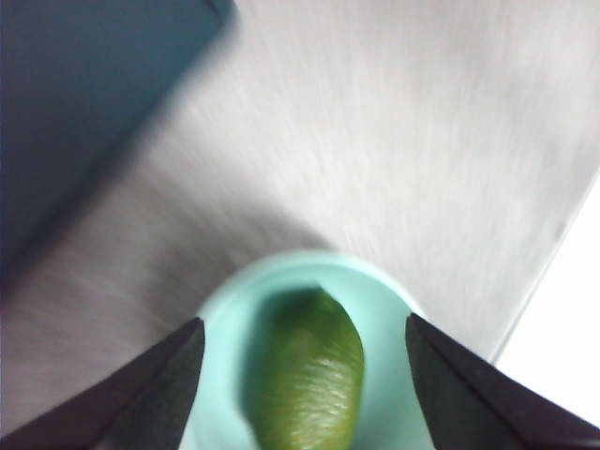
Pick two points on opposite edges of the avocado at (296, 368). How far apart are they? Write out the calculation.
Real span ≈ 5.0 cm
Endpoints: (257, 368), (364, 368)
Apparent span = 364 - 257 = 107 px
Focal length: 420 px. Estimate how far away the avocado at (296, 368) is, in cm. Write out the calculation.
Distance = focal length · real span / apparent span = 420 · 5.0 / 107 = 19.6 cm
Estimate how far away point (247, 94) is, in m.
0.252
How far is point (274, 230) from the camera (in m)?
0.245
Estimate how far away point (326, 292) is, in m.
0.220
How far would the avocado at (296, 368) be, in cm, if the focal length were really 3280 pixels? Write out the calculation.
Distance = focal length · real span / apparent span = 3280 · 5.0 / 107 = 153.3 cm
